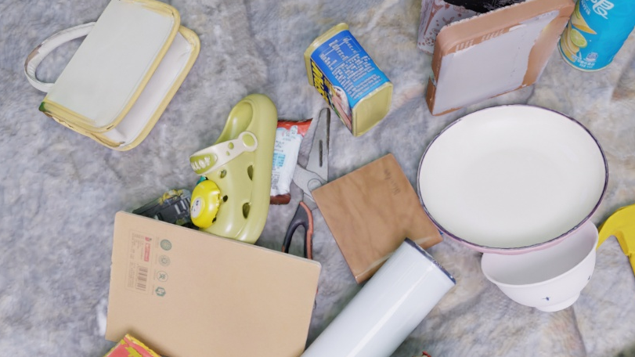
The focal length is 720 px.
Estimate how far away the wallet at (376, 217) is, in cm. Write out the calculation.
Opposite edges: (323, 184), (371, 276)
Real span across the line of sight: about 10.9 cm
Span in the image = sqrt((371 - 323)^2 + (276 - 184)^2) = 104 px
Distance = focal length * real span / span in the image = 720 * 10.9 / 104 = 75.5 cm
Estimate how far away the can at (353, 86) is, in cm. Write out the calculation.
Opposite edges: (316, 38), (380, 121)
Real span across the line of sight: about 11.1 cm
Span in the image = sqrt((380 - 316)^2 + (121 - 38)^2) = 105 px
Distance = focal length * real span / span in the image = 720 * 11.1 / 105 = 76.1 cm
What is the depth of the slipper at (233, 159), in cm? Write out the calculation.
Opposite edges: (252, 93), (238, 241)
Real span across the line of sight: about 15.3 cm
Span in the image = sqrt((252 - 238)^2 + (241 - 93)^2) = 149 px
Distance = focal length * real span / span in the image = 720 * 15.3 / 149 = 73.9 cm
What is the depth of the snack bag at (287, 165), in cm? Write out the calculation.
Opposite edges: (294, 120), (285, 204)
Real span across the line of sight: about 9.0 cm
Span in the image = sqrt((294 - 285)^2 + (204 - 120)^2) = 84 px
Distance = focal length * real span / span in the image = 720 * 9.0 / 84 = 77.1 cm
